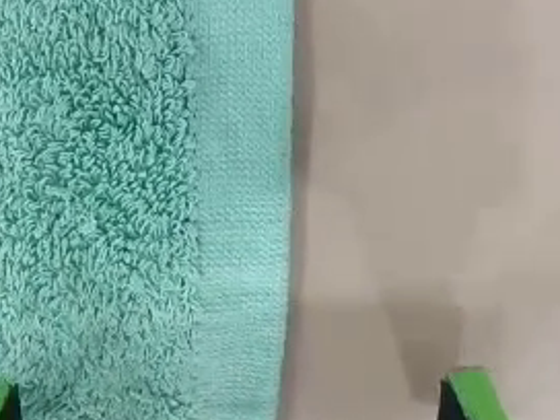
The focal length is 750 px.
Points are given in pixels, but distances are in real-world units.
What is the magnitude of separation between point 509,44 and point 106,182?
7.6 cm

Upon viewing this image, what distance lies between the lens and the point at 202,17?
4.78 inches

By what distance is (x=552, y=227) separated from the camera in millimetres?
140

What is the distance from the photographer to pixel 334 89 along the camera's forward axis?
0.13m

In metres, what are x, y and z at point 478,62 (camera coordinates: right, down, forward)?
(0.035, -0.026, 0.127)

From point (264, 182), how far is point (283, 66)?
2.1cm

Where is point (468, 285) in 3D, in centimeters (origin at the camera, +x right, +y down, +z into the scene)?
(3.7, 1.5, 14.4)

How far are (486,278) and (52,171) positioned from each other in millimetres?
85

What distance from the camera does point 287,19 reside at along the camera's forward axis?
0.12m

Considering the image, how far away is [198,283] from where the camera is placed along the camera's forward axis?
5.55 inches

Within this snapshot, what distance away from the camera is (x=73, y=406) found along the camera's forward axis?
15.2cm

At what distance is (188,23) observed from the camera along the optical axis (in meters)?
0.12

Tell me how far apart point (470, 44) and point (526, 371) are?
0.07m

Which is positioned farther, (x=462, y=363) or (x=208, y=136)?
(x=462, y=363)

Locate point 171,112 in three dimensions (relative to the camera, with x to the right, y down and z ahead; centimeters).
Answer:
(-1.9, -1.7, 12.8)

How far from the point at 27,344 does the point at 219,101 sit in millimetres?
65

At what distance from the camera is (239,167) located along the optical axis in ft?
0.43

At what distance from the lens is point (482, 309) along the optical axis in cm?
14.6
